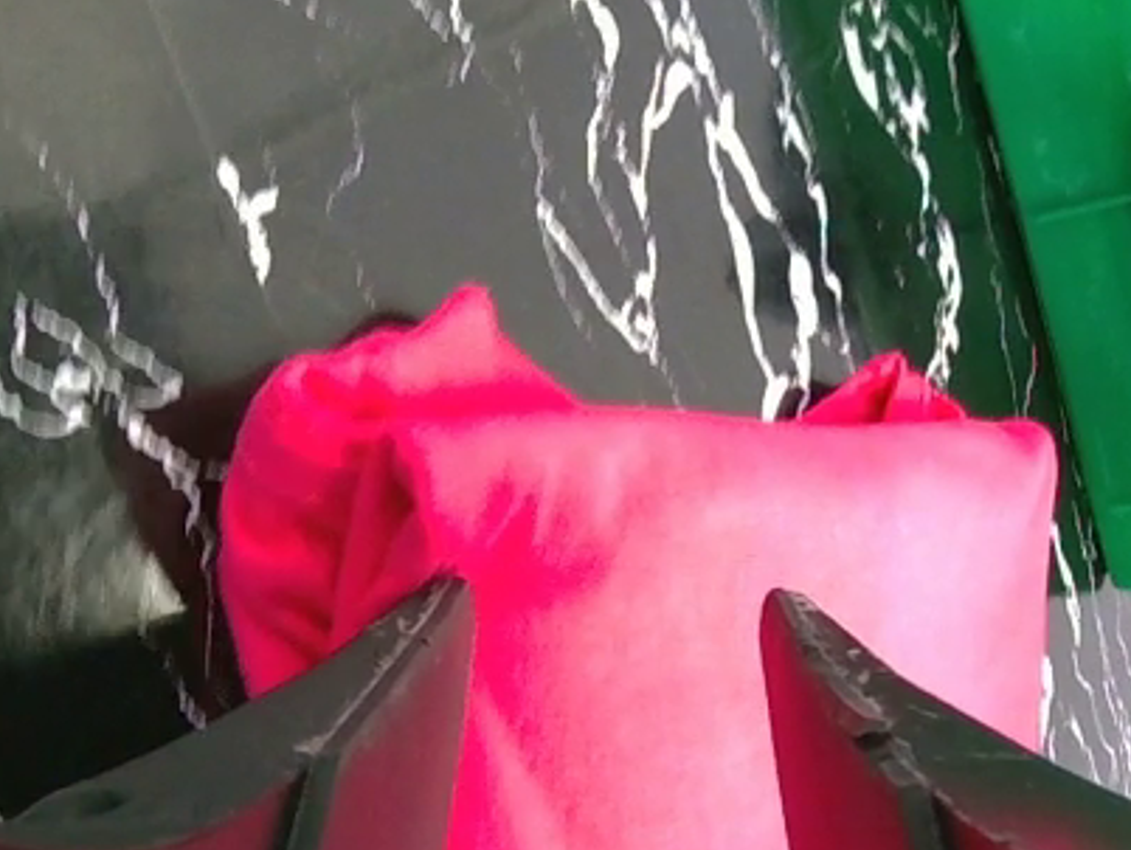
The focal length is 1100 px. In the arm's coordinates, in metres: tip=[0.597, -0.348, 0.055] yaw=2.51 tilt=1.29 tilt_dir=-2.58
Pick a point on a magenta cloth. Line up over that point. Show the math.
Magenta cloth: at (651, 524)
Spot straight below the gripper: (557, 624)
Error right in the image ≈ 0.018 m
Error up in the image ≈ 0.017 m
Image right, in the arm's axes = (cos(yaw), sin(yaw)) = (cos(2.51), sin(2.51)) = (-0.807, 0.590)
Image up, in the arm's axes = (-sin(yaw), cos(yaw)) = (-0.590, -0.807)
Move = error right * image right + error up * image up = 0.018 * (-0.807, 0.590) + 0.017 * (-0.590, -0.807) = (-0.025, -0.003) m
Target = tip + move = (0.597, -0.348) + (-0.025, -0.003) = (0.572, -0.351) m
Distance to move = sqrt((-0.025)^2 + (-0.003)^2) = 0.025 m
Lined up before moving (within 0.02 m)? 0.025 >= 0.02, so no
